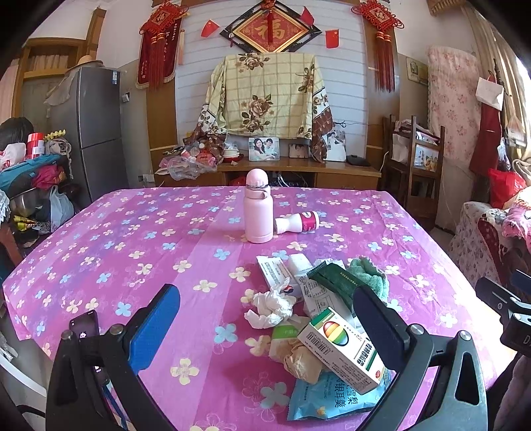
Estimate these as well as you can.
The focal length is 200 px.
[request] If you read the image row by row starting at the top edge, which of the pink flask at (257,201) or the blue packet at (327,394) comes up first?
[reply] The pink flask.
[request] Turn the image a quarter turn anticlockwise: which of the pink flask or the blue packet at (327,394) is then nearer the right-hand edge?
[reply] The blue packet.
